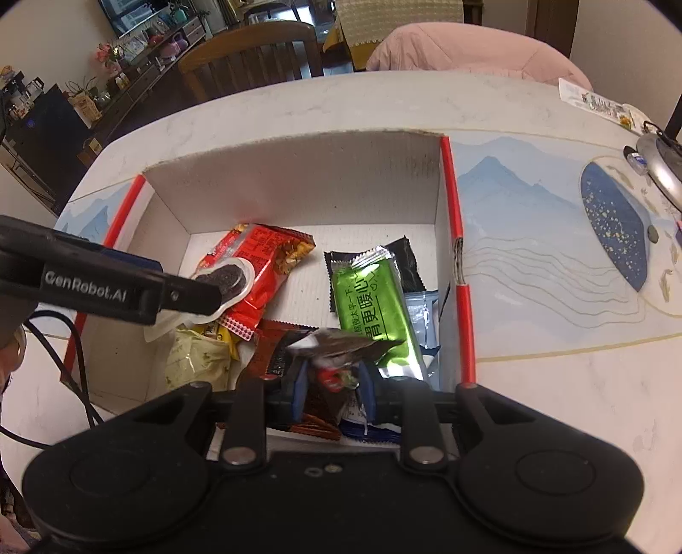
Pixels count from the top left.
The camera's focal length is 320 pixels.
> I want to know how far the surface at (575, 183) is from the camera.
28.7 centimeters
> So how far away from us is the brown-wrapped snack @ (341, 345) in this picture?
14.3 centimeters
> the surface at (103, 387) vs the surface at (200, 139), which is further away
the surface at (200, 139)
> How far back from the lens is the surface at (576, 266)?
24.6 centimeters
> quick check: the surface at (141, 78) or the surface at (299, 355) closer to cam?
the surface at (299, 355)
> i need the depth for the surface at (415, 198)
26.4 centimeters
